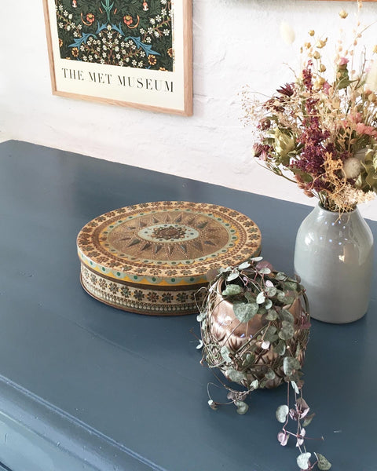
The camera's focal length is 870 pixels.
> Tell me how far into the scene the white ceramic vase at (x=335, y=264) sits, measured from the camera. Use inches.
Maybe 41.2 inches.
> Of the copper metallic pot at (x=247, y=332) and the round decorative tin at (x=162, y=254), which one is farther from the camera?
the round decorative tin
> Determine whether the point at (x=34, y=345) is positioned farther from the camera than the point at (x=285, y=55). Reply YES or NO.
NO
> How far away from the viewer does the point at (x=313, y=396) sit? Use inches.
The camera is 38.1 inches from the point at (x=313, y=396).
